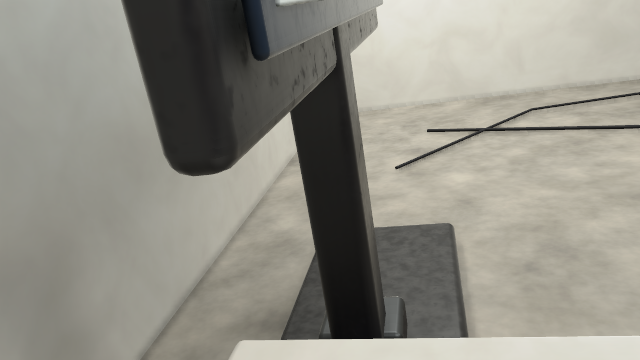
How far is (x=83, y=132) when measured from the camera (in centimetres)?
154.7

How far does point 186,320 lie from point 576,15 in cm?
403.4

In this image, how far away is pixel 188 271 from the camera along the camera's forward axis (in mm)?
2104

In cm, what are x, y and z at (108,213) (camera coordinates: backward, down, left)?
(-163.0, 10.9, 68.8)

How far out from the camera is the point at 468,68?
14.921ft

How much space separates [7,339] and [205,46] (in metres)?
1.13

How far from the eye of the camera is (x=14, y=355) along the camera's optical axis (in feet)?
4.05

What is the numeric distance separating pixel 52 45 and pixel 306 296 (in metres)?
1.15

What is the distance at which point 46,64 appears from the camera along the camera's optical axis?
1.42 metres

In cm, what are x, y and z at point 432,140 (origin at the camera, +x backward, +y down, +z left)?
(-360.1, -28.4, -80.8)

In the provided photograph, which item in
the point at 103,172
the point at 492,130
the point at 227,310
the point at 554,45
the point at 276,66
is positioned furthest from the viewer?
the point at 554,45

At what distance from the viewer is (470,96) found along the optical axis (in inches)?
182.37

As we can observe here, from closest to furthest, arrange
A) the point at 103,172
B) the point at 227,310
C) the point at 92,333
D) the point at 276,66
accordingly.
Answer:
1. the point at 276,66
2. the point at 92,333
3. the point at 103,172
4. the point at 227,310

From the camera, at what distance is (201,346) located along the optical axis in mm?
1743

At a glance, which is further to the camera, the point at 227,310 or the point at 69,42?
the point at 227,310

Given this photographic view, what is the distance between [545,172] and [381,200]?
0.90m

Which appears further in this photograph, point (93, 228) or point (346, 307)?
point (93, 228)

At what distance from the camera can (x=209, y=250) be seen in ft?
7.57

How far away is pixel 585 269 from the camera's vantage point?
1.81 meters

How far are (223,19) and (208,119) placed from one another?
0.10 meters

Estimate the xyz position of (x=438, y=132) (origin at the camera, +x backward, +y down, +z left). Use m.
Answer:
(-3.769, -0.357, -0.891)

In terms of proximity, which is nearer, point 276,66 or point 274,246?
point 276,66

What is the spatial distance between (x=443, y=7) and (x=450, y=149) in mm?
1703
